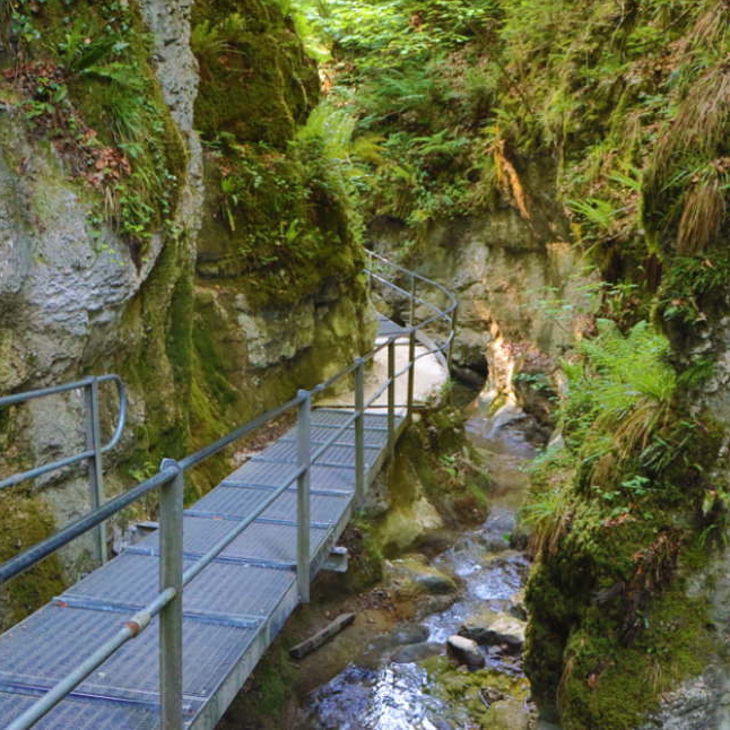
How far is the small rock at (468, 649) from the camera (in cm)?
565.6
